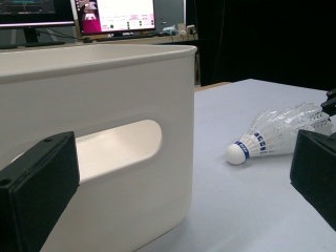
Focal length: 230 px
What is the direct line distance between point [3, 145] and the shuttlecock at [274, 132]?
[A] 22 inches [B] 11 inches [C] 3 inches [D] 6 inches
[B] 11 inches
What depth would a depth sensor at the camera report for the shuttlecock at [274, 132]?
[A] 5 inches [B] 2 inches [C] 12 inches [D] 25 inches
[C] 12 inches
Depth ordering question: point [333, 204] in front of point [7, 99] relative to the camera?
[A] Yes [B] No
[A] Yes
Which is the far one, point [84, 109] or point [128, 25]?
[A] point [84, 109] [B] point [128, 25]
[B] point [128, 25]
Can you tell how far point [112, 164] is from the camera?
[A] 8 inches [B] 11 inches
[B] 11 inches
